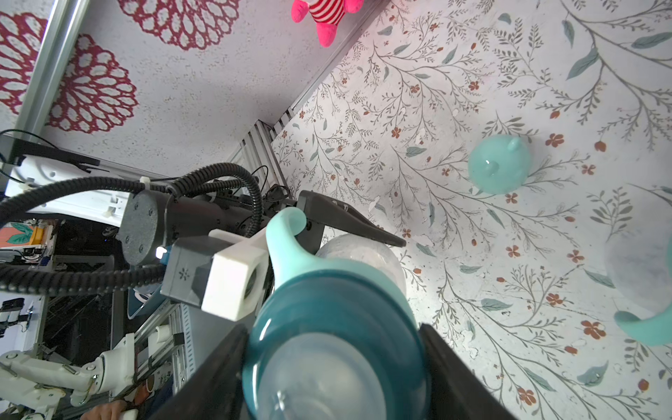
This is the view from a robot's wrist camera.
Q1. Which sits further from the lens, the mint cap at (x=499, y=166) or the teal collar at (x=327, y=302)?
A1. mint cap

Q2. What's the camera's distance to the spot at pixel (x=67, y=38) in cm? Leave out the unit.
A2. 36.9

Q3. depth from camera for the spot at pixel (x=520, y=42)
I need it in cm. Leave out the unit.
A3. 32.7

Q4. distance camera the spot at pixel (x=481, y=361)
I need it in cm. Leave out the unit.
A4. 28.7

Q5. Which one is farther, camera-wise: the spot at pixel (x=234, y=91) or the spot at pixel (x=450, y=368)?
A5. spot at pixel (x=234, y=91)

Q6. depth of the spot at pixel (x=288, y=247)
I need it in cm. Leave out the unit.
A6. 12.5

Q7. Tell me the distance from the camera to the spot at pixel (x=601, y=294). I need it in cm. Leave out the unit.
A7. 24.3

